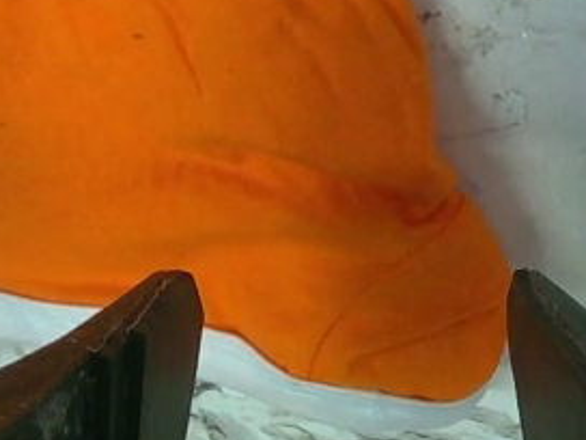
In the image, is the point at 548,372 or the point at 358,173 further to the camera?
the point at 358,173

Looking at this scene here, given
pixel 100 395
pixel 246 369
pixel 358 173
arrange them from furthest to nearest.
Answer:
pixel 246 369 > pixel 358 173 > pixel 100 395

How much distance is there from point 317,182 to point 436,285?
3.3cm

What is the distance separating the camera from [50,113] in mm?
202

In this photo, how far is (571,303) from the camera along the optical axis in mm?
120

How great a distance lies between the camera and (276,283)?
0.189 m

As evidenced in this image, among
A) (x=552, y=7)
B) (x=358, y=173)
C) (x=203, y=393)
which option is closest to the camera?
(x=552, y=7)

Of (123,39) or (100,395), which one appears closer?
(100,395)

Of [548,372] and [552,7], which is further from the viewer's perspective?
[552,7]

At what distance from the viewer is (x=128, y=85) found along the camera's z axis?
0.618 feet

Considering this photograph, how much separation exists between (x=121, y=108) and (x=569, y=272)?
10.6 cm

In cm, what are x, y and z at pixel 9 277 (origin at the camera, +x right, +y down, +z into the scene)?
(-7.5, 1.5, 23.4)

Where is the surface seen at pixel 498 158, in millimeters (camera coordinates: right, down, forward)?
(43, -13, 174)

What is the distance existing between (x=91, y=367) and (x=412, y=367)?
3.70 inches

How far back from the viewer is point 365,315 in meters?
0.181

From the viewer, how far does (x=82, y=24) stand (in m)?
0.186

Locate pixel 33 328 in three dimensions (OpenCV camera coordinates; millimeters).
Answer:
(-69, 29, 238)

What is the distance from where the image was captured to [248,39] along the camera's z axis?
6.64 inches

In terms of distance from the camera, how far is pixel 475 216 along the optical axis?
0.574 ft

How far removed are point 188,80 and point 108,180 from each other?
37mm

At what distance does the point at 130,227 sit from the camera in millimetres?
206
